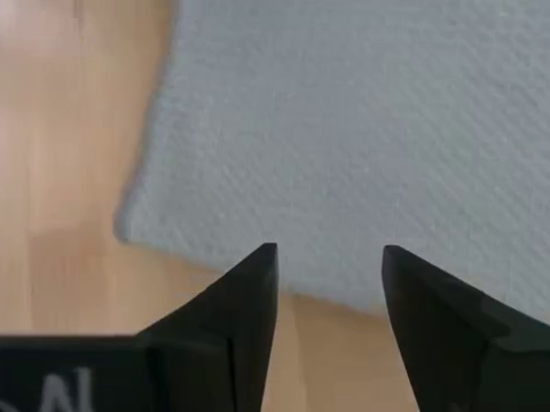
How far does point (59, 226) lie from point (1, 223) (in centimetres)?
4.0

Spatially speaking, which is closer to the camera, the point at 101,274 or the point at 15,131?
the point at 101,274

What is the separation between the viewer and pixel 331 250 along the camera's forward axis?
162 mm

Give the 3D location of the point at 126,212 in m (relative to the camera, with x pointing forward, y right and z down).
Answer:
(0.195, -0.075, 0.003)

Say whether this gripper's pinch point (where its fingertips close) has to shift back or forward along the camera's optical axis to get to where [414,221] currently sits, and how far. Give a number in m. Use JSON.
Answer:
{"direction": "forward", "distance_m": 0.046}

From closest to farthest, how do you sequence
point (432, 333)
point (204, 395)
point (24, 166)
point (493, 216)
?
point (204, 395) → point (432, 333) → point (493, 216) → point (24, 166)

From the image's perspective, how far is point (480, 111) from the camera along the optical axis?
151mm

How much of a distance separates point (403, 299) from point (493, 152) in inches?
3.80

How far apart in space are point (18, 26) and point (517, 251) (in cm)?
29.6

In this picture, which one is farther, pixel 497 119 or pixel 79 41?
pixel 79 41

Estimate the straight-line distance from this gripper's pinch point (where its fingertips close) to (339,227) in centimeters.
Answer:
5.6

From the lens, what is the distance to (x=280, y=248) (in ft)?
0.56

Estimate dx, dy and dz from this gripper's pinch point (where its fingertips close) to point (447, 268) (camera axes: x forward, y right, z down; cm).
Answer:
(4.0, 5.3, 0.7)

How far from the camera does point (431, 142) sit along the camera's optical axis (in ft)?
0.51

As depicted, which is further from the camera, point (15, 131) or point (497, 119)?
point (15, 131)

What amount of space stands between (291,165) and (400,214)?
54 millimetres

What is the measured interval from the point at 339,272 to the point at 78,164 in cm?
15.2

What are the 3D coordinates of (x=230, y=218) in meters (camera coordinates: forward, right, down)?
(0.178, -0.020, 0.006)

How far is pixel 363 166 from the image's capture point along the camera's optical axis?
16.3cm

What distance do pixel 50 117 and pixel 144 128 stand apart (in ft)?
0.21

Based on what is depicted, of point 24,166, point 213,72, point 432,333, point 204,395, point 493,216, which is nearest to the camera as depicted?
point 204,395

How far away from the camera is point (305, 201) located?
0.553 feet

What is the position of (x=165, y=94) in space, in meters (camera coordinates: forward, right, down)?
(0.197, -0.057, -0.058)

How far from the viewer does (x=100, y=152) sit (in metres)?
0.20

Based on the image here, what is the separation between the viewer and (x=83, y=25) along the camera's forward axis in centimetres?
21.9

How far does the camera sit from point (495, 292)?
14.2 cm

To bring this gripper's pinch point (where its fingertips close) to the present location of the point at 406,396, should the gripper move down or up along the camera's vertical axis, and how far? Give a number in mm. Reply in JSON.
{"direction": "down", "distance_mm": 59}
